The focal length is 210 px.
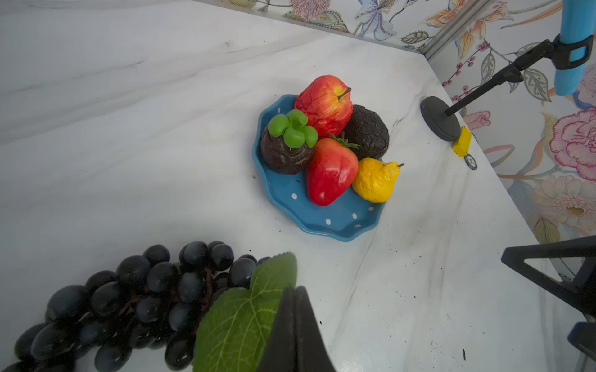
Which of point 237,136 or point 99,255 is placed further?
point 237,136

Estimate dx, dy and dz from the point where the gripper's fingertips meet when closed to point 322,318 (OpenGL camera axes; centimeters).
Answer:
(2.8, -8.3, -12.1)

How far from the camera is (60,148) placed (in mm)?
179

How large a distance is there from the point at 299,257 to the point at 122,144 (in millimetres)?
206

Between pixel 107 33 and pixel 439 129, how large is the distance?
1.878 feet

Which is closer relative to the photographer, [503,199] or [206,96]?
[206,96]

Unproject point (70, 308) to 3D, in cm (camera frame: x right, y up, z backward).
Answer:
(-13.4, -7.2, -12.5)

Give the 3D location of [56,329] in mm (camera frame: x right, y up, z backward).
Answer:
(-138, -81, -121)

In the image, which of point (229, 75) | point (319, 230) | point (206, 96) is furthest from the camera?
point (229, 75)

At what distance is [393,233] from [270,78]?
0.283m

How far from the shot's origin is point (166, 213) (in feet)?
0.636

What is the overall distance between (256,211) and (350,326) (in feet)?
0.506

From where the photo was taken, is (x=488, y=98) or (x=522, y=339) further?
(x=488, y=98)

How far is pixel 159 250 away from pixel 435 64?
84.6 centimetres

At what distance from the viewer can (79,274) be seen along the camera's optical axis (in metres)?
0.156

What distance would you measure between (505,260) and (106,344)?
0.316m

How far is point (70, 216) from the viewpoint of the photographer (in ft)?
0.543

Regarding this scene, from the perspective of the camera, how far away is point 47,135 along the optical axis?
179 mm

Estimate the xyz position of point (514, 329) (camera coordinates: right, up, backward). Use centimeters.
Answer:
(34.8, -22.2, -33.1)

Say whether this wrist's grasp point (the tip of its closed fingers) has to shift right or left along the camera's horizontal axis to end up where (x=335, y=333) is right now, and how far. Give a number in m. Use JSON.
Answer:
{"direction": "right", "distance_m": 0.042}

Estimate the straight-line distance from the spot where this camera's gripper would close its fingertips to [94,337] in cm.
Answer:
13.1

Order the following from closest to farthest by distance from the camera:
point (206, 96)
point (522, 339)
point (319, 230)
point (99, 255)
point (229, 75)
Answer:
point (99, 255), point (319, 230), point (206, 96), point (229, 75), point (522, 339)

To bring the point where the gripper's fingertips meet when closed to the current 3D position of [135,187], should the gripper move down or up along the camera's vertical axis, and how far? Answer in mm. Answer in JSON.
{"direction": "up", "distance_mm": 45}

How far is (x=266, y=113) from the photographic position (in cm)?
25.5

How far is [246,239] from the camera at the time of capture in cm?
21.4

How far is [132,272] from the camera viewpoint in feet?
0.454

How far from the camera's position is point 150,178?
19.9 centimetres
